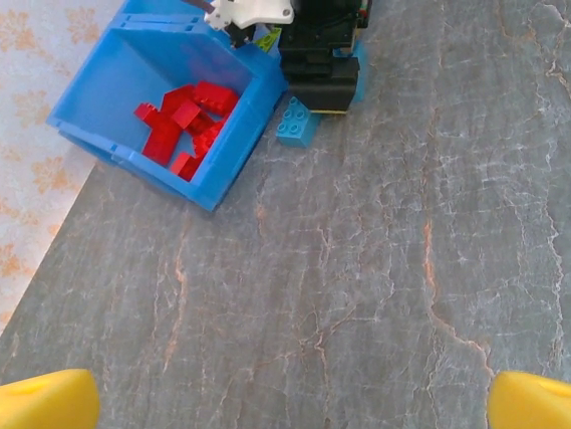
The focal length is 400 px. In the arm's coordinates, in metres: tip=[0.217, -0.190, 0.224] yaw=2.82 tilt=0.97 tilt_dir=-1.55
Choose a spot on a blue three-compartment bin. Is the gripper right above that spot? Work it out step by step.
Blue three-compartment bin: at (242, 141)
Going straight down, the gripper lands at: (436, 413)
Gap right in the image ≈ -0.148 m
Gap up in the image ≈ 0.264 m
Image right, in the arm's axes = (cos(yaw), sin(yaw)) = (cos(2.82), sin(2.82)) = (-0.949, 0.316)
Image up, in the arm's axes = (-sin(yaw), cos(yaw)) = (-0.316, -0.949)
Move = gap right × image right + gap up × image up = -0.148 × (-0.949, 0.316) + 0.264 × (-0.316, -0.949) = (0.057, -0.297) m
New position = tip + move = (0.217, -0.190) + (0.057, -0.297) = (0.274, -0.487) m
Distance to move = √(0.057² + (-0.297)²) = 0.302 m
Lined up (within 0.02 m)? 0.302 ≥ 0.02, so no
